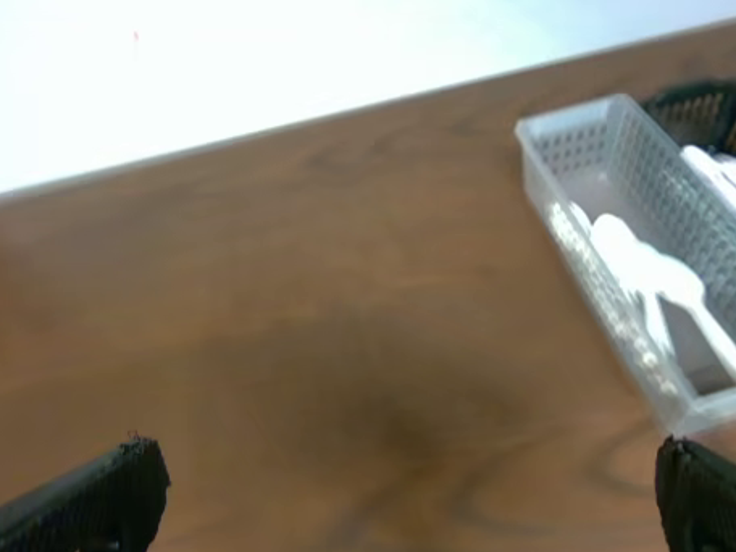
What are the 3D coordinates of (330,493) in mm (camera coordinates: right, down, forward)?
(-31, 178, 430)

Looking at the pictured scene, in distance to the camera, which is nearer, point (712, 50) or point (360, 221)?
point (360, 221)

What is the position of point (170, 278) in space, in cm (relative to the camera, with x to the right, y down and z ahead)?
(-22.8, 0.3, 62.3)

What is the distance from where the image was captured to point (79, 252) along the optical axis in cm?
68.4

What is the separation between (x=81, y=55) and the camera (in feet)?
2.16

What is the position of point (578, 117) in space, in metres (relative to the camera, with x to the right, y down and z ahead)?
(0.220, -0.166, 0.533)

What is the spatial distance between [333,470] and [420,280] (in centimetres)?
21.0

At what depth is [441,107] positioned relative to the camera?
73.1 centimetres

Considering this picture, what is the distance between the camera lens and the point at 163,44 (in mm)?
660

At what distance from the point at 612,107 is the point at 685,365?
0.27 meters

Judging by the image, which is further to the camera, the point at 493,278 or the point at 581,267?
the point at 493,278

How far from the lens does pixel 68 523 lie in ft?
0.24

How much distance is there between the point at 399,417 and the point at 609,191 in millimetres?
346

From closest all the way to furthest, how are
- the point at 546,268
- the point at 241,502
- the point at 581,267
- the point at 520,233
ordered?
the point at 241,502, the point at 581,267, the point at 546,268, the point at 520,233

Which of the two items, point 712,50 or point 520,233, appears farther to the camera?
point 712,50

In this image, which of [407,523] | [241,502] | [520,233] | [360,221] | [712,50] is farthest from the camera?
[712,50]

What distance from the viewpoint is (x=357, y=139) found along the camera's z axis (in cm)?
71.9

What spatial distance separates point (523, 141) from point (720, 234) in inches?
7.88

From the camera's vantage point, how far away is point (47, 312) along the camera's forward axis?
0.63 meters

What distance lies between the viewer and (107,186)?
76.3 centimetres

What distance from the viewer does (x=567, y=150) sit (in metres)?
0.56

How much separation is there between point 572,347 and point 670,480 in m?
0.40

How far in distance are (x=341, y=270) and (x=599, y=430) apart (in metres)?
0.30
